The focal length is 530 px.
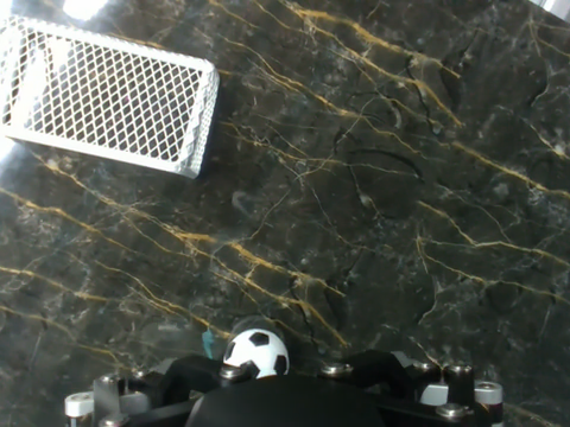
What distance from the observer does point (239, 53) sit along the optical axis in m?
0.311

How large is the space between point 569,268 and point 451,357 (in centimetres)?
9.0

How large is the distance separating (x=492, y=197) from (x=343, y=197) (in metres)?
0.090

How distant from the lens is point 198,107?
26.9 cm

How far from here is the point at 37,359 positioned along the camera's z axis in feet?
1.005

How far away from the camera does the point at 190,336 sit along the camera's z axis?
1.021 feet

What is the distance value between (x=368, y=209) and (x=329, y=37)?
104 mm

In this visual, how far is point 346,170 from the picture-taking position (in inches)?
12.41

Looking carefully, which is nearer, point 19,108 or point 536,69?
point 19,108

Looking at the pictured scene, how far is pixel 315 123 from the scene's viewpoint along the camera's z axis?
12.37 inches

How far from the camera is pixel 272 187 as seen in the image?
31.3 cm

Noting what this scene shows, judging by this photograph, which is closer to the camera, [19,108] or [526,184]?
[19,108]

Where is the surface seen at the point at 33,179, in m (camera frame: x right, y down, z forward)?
(-0.141, -0.019, 0.305)

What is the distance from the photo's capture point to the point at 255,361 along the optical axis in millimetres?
277

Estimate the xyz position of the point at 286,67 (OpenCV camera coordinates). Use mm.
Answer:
(1, -86, 313)

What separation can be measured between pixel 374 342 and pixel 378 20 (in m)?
0.190

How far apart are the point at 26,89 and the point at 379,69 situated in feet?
0.657

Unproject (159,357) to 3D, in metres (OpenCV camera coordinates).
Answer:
(-0.072, 0.083, 0.310)

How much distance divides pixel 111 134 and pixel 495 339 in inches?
10.02

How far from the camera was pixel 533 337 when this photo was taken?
1.058ft
